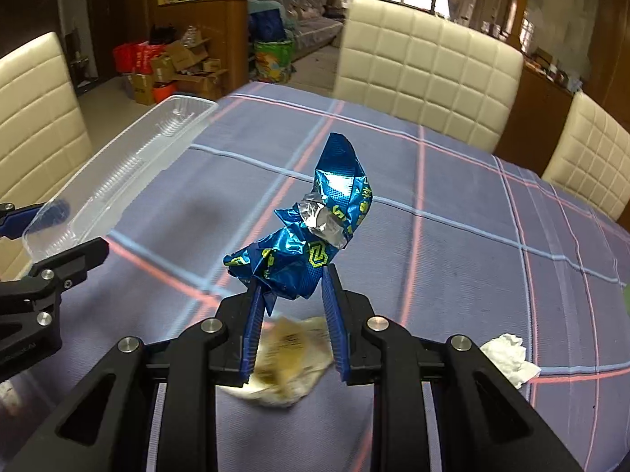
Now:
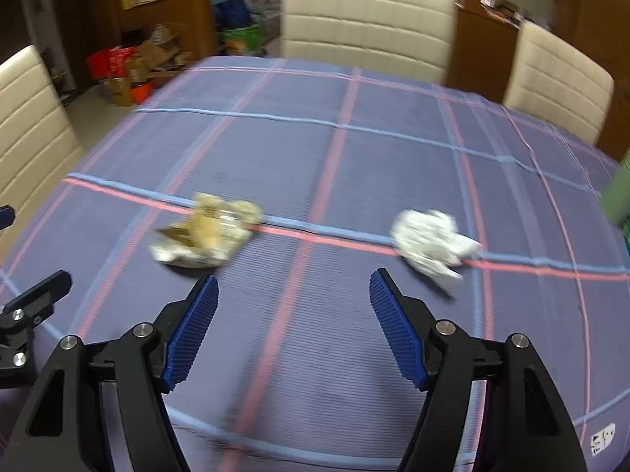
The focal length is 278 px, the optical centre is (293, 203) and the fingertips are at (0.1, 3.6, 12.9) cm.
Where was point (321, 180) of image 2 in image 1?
[406, 291]
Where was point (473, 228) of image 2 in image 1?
[531, 344]
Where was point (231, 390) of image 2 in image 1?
out of view
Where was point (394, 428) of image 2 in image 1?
out of view
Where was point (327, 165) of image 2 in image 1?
[409, 270]
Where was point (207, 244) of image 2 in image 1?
[286, 379]
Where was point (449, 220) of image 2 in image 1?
[520, 346]
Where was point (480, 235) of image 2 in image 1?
[535, 350]
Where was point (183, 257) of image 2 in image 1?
[262, 398]
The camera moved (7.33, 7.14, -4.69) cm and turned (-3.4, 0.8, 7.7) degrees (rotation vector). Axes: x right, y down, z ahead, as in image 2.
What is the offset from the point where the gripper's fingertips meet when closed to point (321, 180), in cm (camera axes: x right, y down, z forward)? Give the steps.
Match in image 1: (406, 291)
Lens distortion: too large to triangulate
Depth by eye ≈ 27.2 cm
Right of the camera = (x − centre x) × depth ÷ focal length = (321 − 293) × 27.2 ÷ 278 = 2.7 cm
Down from the camera = (y − centre y) × depth ÷ focal length = (180 − 203) × 27.2 ÷ 278 = -2.3 cm
Offset = (right, down, depth) − fingertips = (2.7, -2.3, 27.2) − (0.1, 3.6, 12.9) = (2.6, -5.9, 14.3) cm
Between the fingers? no
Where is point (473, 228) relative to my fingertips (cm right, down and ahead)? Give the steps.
Match in image 1: (531, 344)
Lens distortion: too large to triangulate
Depth by eye ≈ 22.7 cm
Right of the camera ≈ 17.4 cm
Down from the camera ≈ 2.4 cm
Offset = (right, down, depth) − fingertips = (17.4, 2.4, 22.7) − (0.1, 3.6, 12.9) = (17.3, -1.2, 9.8) cm
Between the fingers? no
